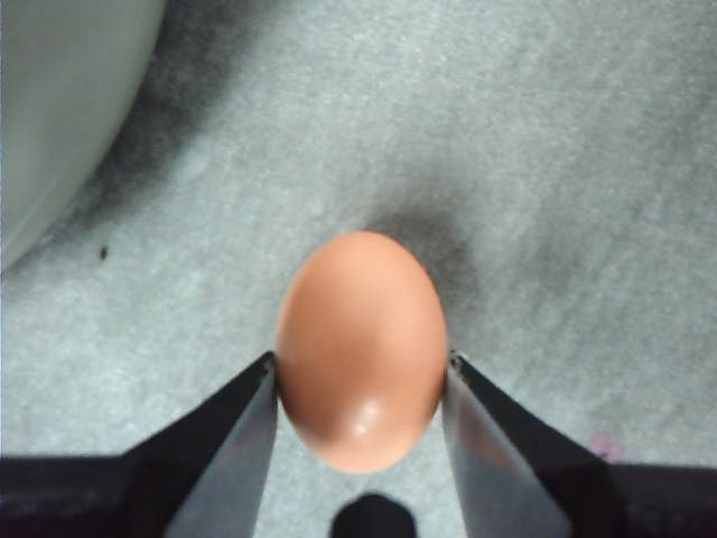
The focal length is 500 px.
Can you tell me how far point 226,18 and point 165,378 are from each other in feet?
0.366

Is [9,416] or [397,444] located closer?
[397,444]

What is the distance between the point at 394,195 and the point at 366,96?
3.0 cm

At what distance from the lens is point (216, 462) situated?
0.083 metres

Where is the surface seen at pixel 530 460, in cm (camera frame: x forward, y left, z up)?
(8.3, -2.7, -3.1)

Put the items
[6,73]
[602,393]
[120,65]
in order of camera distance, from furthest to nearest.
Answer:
[602,393]
[120,65]
[6,73]

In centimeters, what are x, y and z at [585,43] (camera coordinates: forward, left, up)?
(14.0, -6.0, 6.2)

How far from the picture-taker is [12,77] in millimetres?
97

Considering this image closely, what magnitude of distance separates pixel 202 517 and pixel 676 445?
0.127m

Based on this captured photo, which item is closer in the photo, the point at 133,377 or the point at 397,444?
the point at 397,444

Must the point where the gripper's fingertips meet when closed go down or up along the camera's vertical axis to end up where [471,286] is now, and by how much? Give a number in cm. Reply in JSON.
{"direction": "up", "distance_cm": 2.0}

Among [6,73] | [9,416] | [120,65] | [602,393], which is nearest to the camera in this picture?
[6,73]

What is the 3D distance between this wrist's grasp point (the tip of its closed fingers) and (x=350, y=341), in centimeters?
2.7

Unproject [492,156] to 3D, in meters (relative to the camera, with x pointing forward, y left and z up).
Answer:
(0.144, -0.036, 0.032)

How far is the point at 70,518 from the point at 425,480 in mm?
113

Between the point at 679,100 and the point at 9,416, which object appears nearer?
the point at 679,100

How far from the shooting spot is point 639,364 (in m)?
0.141

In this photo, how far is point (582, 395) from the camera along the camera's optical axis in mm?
143

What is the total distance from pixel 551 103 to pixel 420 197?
4.4cm

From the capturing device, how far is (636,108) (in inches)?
5.48

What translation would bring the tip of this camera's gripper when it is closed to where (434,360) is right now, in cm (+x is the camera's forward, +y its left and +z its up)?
(-1.9, -1.5, 0.5)

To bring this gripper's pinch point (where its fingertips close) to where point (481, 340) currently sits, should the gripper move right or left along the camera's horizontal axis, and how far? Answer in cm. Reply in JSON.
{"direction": "right", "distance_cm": 3.3}

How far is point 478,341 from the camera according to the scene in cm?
14.6

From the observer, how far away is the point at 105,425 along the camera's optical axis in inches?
6.34

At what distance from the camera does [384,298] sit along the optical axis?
0.113 metres

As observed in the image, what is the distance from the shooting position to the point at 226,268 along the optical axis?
155 millimetres
